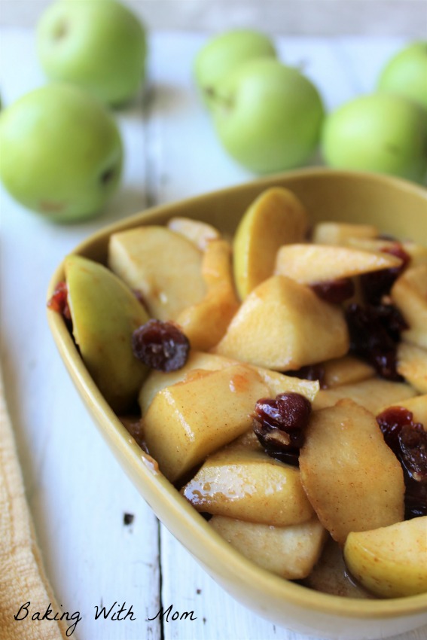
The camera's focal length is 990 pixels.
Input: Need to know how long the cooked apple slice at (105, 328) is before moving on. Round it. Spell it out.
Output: two inches
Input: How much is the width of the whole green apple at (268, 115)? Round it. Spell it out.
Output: two inches
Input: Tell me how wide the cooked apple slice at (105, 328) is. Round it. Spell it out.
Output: one inch
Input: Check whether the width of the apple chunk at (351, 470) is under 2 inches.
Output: yes
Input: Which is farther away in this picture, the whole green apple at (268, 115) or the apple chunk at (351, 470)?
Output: the whole green apple
